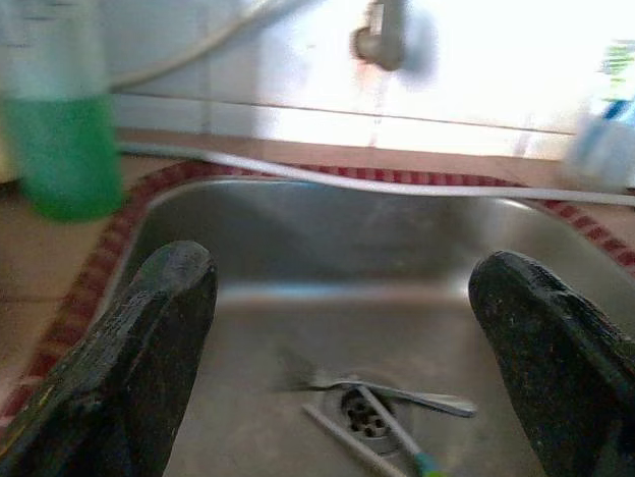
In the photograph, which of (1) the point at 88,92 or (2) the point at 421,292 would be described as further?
(2) the point at 421,292

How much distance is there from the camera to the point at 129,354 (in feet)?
0.203

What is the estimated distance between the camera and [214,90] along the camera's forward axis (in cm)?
42.0

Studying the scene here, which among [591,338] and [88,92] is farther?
[88,92]

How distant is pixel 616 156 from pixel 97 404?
1.616 feet

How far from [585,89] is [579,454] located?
0.539 m

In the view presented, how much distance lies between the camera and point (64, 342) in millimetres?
198

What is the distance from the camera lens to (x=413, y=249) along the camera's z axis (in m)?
0.453

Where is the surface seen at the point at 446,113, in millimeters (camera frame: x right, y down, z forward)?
(148, -144, 471)

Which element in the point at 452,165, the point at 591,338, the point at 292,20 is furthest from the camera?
the point at 452,165

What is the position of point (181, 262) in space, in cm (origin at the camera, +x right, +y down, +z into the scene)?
(-2.9, 0.5, 8.7)

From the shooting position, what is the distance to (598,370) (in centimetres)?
6.2

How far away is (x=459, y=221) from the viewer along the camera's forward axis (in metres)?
0.438

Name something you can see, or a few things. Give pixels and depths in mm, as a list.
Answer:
- toothbrush (401,436): 345 mm
- fork (383,388): 385 mm

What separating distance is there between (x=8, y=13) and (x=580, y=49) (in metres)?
0.523

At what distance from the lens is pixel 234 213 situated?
1.291 feet

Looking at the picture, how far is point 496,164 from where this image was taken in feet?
1.583

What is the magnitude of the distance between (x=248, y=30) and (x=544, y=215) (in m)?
0.344
